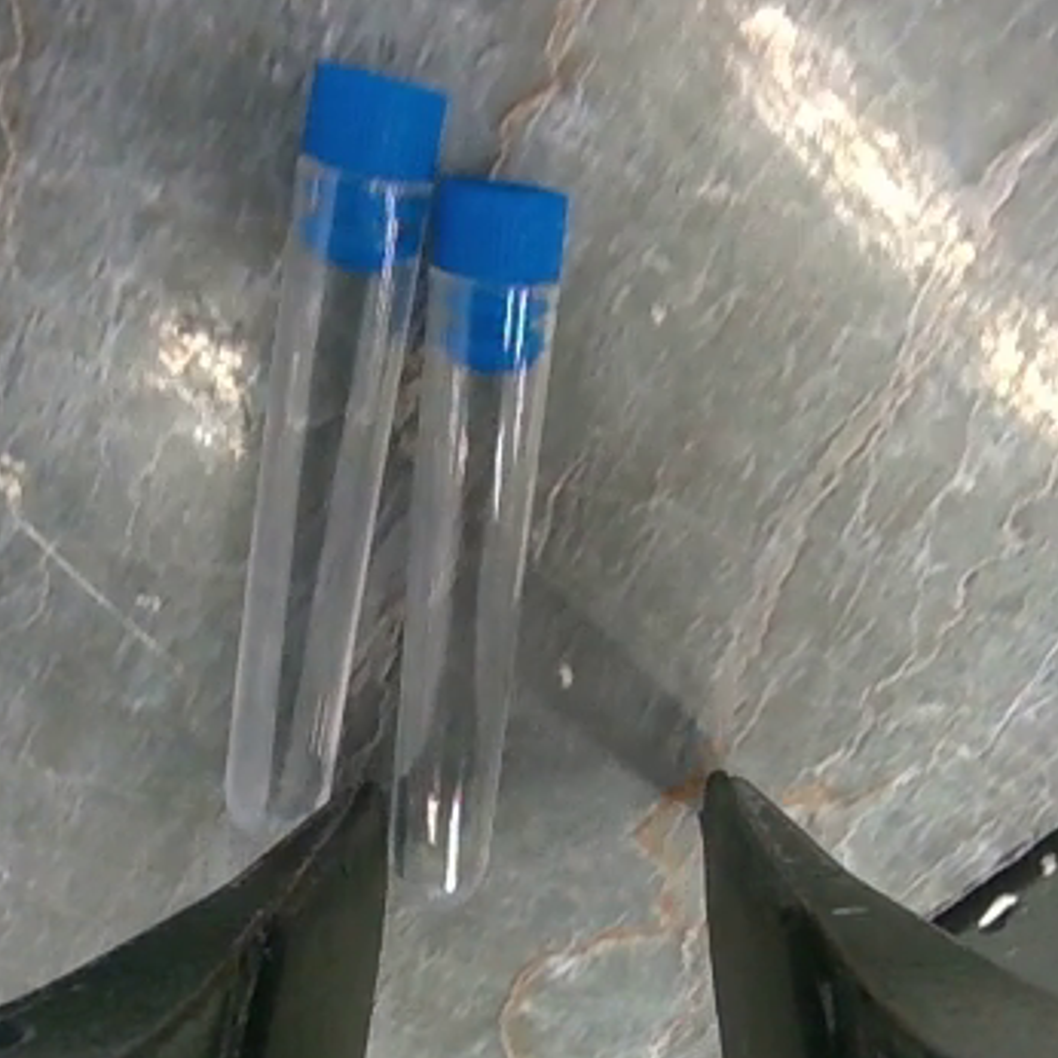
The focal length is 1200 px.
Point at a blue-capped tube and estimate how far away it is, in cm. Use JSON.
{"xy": [493, 230], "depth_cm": 11.7}
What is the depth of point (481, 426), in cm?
12.8
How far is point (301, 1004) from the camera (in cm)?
10.1
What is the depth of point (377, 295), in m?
0.12
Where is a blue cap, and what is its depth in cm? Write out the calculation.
Pixel: (371, 123)
Edge pixels: (306, 111), (438, 134)
Span in pixels = √((438 − 306)² + (134 − 111)²) = 134 px
Actual span ≈ 1.3 cm
Depth = focal length × actual span ÷ span in pixels = 1200 × 1.3 ÷ 134 = 11.6 cm
